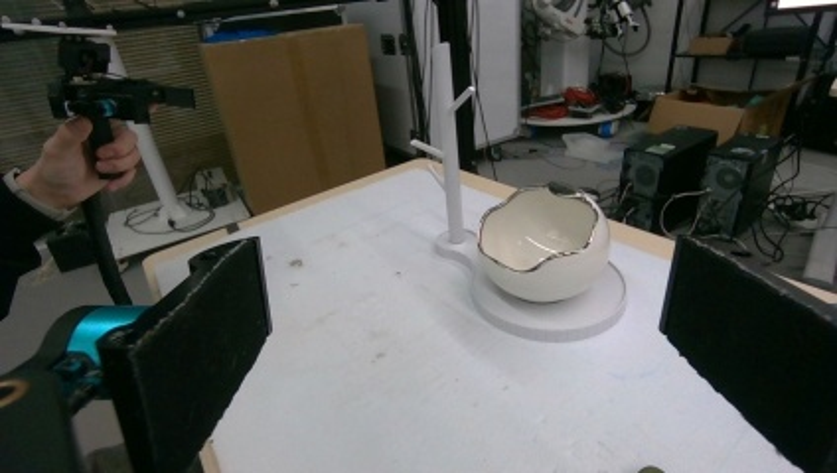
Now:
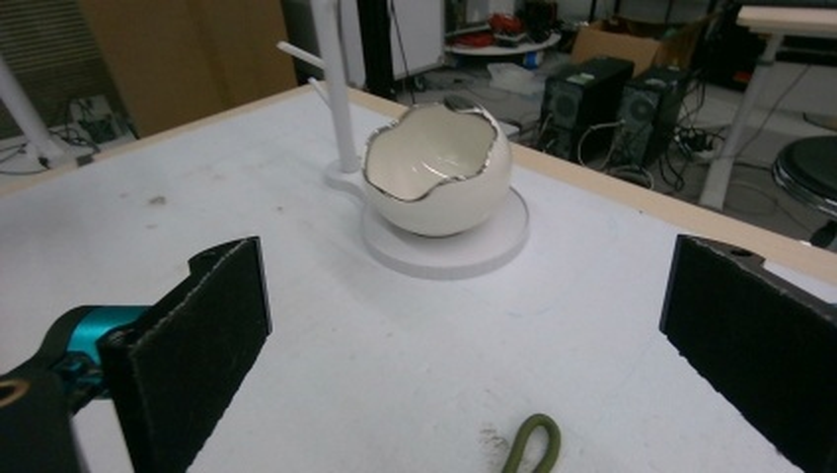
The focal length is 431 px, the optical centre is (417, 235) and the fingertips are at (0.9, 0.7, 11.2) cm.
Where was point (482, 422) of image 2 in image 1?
[597, 470]
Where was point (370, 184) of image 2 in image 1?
[484, 255]
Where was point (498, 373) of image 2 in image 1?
[608, 428]
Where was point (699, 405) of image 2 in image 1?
out of view
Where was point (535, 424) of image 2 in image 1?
out of view
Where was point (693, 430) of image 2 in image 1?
out of view
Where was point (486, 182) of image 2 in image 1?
[588, 256]
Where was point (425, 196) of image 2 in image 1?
[536, 267]
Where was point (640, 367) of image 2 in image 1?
[749, 433]
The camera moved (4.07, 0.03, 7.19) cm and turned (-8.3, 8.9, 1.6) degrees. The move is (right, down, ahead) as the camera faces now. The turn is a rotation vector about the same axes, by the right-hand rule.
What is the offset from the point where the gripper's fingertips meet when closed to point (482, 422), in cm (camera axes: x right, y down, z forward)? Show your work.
Same point in image 1: (597, 470)
Lens distortion: small
Without the rotation = (597, 470) rotated by (8.3, -8.9, -1.6) degrees = (519, 382)
Disparity in y = 382 - 422 = -40 px
Pixels from centre = 382 - 235 = 147 px
Depth = (focal length * move down - pixels from centre * move ahead) / disparity = (431 * 0.03 - 147 * 7.19) / (-40) = (12.93 - 1056.93) / (-40) = -1044 / (-40) = 26.1 cm
Right of the camera = (x - centre x) * depth / focal length = (482 - 417) * 26.1 / 431 = 3.9 cm
Down from the camera = (y - centre y) * depth / focal length = (422 - 235) * 26.1 / 431 = 11.3 cm
Offset = (right, down, depth) - fingertips = (3.9, 11.3, 26.1) - (0.9, 0.7, 11.2) = (3.0, 10.6, 14.9) cm
Between the fingers? no
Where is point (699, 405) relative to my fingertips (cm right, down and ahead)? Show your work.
Same point in image 1: out of view, so can't triangulate
Estimated depth: about 26.6 cm
Right of the camera: about 17.6 cm
Down from the camera: about 10.6 cm
Offset = (right, down, depth) - fingertips = (17.6, 10.6, 26.6) - (0.9, 0.7, 11.2) = (16.7, 9.9, 15.4) cm
Between the fingers? no
